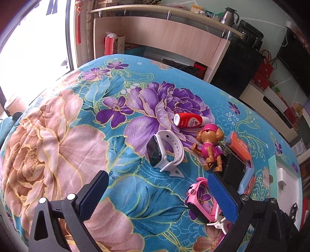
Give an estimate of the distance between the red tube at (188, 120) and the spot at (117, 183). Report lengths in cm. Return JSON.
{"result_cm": 15.1}
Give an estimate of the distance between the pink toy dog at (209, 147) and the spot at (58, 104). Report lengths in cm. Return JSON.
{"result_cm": 29.0}
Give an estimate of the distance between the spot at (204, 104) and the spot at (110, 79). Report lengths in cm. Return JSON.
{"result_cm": 23.8}
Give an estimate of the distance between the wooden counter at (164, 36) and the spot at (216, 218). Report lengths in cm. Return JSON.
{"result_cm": 149.5}
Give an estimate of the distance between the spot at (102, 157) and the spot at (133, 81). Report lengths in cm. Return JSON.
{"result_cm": 19.6}
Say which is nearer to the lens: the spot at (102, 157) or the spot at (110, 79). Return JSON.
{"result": "spot at (102, 157)"}
